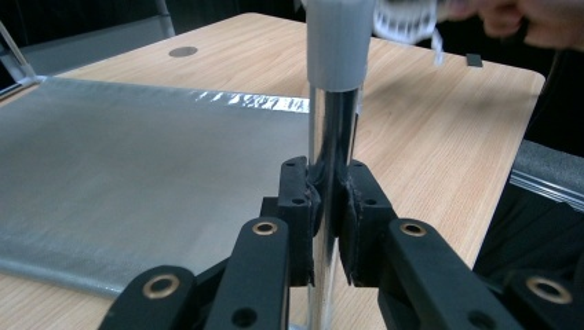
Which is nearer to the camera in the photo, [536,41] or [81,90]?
[536,41]

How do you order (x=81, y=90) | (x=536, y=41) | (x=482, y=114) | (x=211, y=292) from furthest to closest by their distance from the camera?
1. (x=81, y=90)
2. (x=482, y=114)
3. (x=536, y=41)
4. (x=211, y=292)

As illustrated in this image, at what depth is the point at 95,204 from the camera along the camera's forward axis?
257 millimetres

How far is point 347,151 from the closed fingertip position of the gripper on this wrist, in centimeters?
2.9

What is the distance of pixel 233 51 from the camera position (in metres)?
0.52

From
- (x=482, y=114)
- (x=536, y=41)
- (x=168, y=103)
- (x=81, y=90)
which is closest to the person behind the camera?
(x=536, y=41)

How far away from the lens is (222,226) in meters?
0.24

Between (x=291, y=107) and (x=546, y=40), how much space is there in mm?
262

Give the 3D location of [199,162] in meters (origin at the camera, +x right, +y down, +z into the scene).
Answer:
(-0.091, -0.002, 0.295)

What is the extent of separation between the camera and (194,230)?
234mm

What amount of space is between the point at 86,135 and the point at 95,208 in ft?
0.42

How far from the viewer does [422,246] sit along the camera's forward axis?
0.214 ft

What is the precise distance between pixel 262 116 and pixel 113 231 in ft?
0.65

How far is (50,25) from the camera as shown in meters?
1.38

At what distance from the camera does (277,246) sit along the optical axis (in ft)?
0.21

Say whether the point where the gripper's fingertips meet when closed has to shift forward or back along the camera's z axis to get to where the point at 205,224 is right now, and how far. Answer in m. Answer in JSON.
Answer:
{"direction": "forward", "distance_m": 0.125}

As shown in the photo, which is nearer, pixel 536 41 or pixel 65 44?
pixel 536 41

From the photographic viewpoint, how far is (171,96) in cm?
40.0

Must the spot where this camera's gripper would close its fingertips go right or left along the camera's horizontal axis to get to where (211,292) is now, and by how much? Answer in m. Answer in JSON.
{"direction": "left", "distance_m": 0.028}

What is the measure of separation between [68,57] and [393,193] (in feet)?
5.58

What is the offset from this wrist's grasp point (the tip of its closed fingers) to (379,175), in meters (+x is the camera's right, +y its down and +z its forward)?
(0.071, 0.003, 0.162)

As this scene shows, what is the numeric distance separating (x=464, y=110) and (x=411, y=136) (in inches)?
3.72

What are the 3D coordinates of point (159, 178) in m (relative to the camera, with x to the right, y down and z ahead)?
(-0.124, 0.013, 0.280)

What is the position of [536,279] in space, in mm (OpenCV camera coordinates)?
(48, 23, 58)

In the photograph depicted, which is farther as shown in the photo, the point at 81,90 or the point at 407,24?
the point at 81,90

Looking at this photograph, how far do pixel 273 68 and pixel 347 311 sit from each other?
37.3cm

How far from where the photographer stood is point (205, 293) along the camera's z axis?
0.211ft
